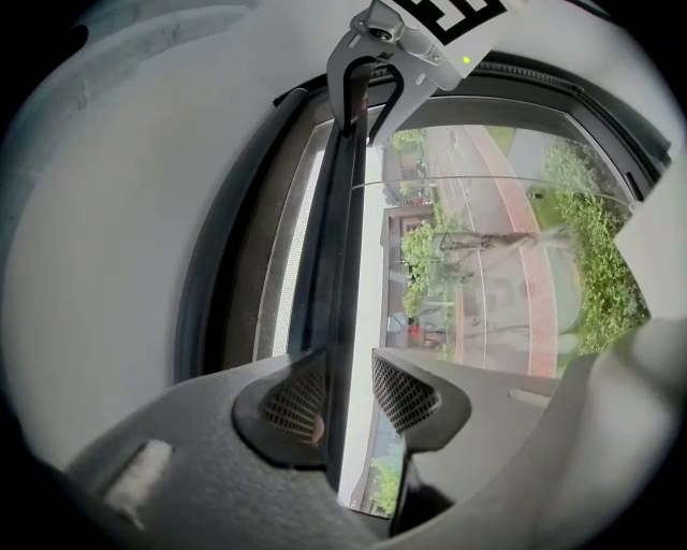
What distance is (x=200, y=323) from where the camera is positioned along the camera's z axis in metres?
0.146

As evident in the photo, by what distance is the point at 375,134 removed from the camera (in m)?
0.143
